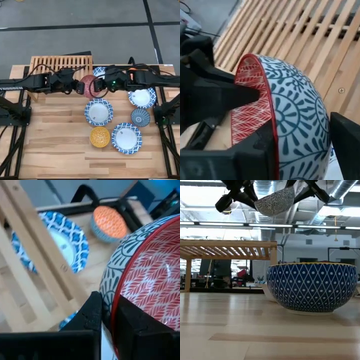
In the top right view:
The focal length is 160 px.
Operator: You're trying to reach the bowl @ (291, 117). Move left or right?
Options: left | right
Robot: left
